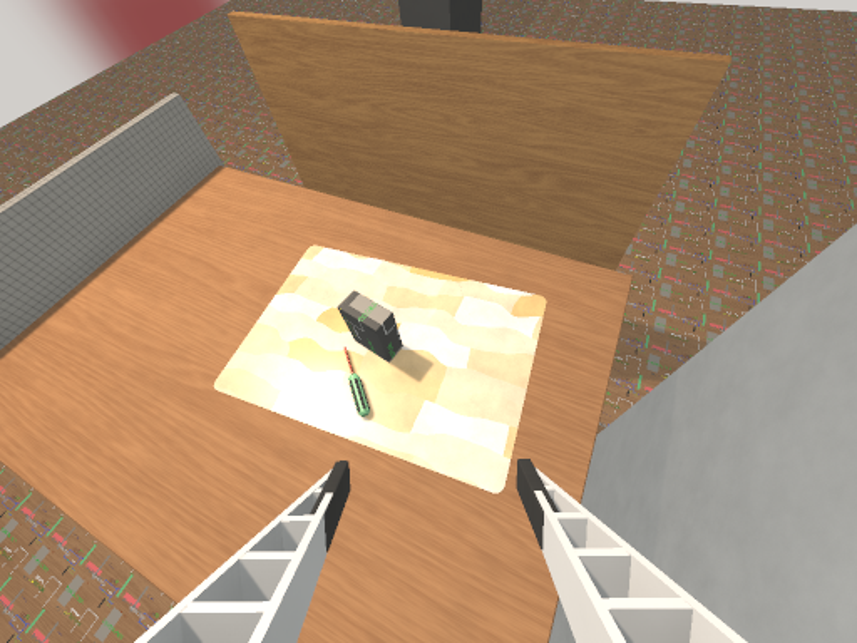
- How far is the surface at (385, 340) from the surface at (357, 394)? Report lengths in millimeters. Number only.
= 87
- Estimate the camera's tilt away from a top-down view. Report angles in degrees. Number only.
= 32
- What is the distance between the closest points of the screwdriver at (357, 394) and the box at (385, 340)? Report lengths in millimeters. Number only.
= 18
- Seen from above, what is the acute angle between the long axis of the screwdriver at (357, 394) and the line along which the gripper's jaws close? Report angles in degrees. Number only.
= 69
